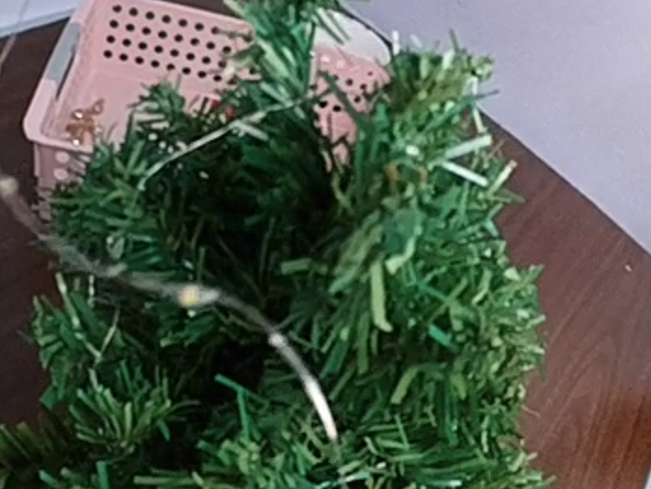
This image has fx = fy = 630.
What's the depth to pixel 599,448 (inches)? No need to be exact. 18
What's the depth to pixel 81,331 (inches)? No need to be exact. 6
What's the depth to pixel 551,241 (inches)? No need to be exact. 25
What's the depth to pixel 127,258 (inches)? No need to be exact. 7
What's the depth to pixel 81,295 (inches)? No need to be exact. 7
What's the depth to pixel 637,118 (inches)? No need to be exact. 28
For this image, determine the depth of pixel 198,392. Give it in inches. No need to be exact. 7
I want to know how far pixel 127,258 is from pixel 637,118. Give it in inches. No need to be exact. 28
